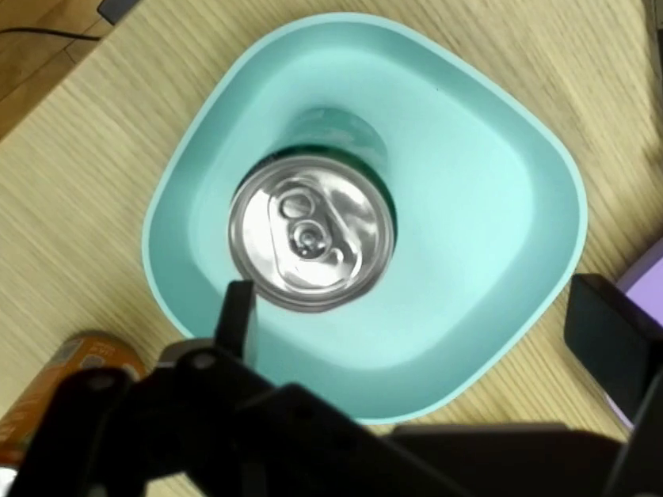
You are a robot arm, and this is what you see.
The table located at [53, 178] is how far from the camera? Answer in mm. 295 mm
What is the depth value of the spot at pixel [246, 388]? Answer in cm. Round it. 10 cm
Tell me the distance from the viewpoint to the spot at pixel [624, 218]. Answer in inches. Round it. 12 in
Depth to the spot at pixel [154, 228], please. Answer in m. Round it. 0.29 m
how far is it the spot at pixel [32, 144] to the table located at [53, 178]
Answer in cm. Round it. 2 cm
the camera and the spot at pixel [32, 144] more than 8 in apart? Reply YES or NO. YES
